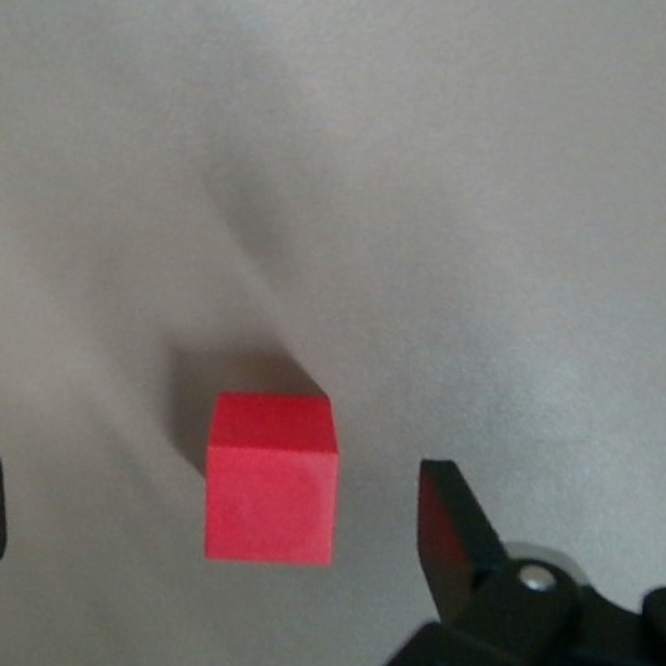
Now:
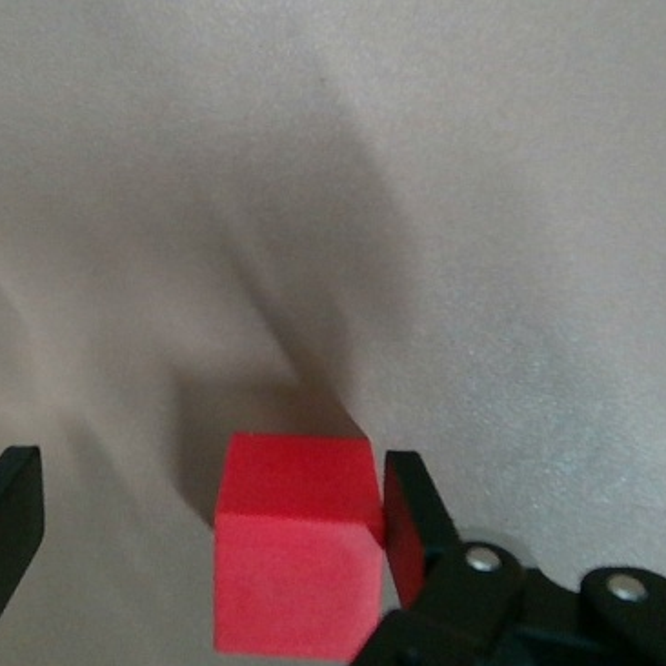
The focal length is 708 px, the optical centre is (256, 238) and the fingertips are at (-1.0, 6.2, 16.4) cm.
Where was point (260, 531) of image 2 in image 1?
[242, 460]
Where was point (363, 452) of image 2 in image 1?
[323, 404]
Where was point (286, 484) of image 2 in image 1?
[262, 427]
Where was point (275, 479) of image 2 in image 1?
[253, 423]
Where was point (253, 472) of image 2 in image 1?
[236, 418]
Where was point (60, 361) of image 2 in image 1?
[63, 332]
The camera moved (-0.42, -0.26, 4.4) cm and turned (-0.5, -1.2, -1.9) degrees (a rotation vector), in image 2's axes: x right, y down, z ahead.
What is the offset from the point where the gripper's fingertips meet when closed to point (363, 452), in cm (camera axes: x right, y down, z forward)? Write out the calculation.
Same point in image 1: (323, 404)
Lens distortion: small
Corrected for the turn = (323, 404) rotated by (0.5, 1.2, 1.9) degrees = (332, 400)
Disparity in y = 400 - 452 = -52 px
Pixels from centre = 400 - 238 = 162 px
Depth = (focal length * move down - pixels from centre * move ahead) / disparity = (708 * (-0.26) - 162 * 4.4) / (-52) = (-184.08 - 712.8) / (-52) = -896.88 / (-52) = 17.2 cm
Right of the camera = (x - centre x) * depth / focal length = (363 - 256) * 17.2 / 708 = 2.6 cm
Down from the camera = (y - centre y) * depth / focal length = (452 - 238) * 17.2 / 708 = 5.2 cm
From the fingertips = (right, down, depth) - fingertips = (2.6, 5.2, 17.2) - (-1.0, 6.2, 16.4) = (3.6, -1.0, 0.8) cm
Would closing now pinch that exact spot? maybe
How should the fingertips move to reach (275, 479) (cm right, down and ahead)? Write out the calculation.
Same point in image 1: (253, 423)
Lens distortion: small
Corrected for the turn = (253, 423) rotated by (0.5, 1.2, 1.9) degrees = (262, 416)
Disparity in y = 416 - 479 = -63 px
Pixels from centre = 416 - 238 = 178 px
Depth = (focal length * move down - pixels from centre * move ahead) / disparity = (708 * (-0.26) - 178 * 4.4) / (-63) = (-184.08 - 783.2) / (-63) = -967.28 / (-63) = 15.4 cm
Right of the camera = (x - centre x) * depth / focal length = (275 - 256) * 15.4 / 708 = 0.4 cm
Down from the camera = (y - centre y) * depth / focal length = (479 - 238) * 15.4 / 708 = 5.2 cm
From the fingertips = (right, down, depth) - fingertips = (0.4, 5.2, 15.4) - (-1.0, 6.2, 16.4) = (1.4, -1.0, -1.0) cm
Would closing now pinch that exact spot? maybe
